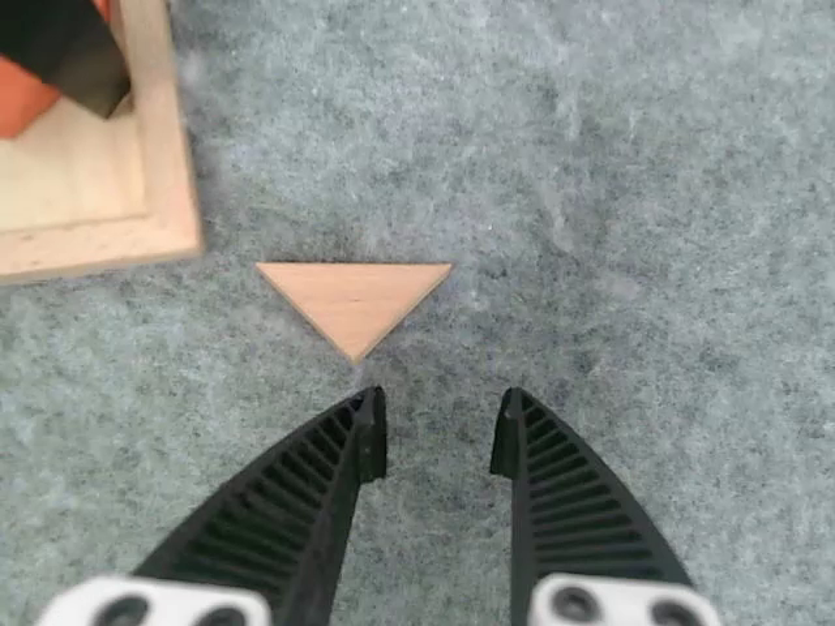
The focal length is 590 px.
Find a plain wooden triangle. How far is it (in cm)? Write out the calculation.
Location: (352, 299)
Edges: (353, 262), (353, 360)
Apparent span = 360 − 262 = 98 px
Actual span ≈ 2.4 cm
Distance = focal length × actual span / apparent span = 590 × 2.4 / 98 = 14.4 cm
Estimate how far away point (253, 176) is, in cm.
15.6
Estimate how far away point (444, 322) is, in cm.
15.6
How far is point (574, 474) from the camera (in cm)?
10.5
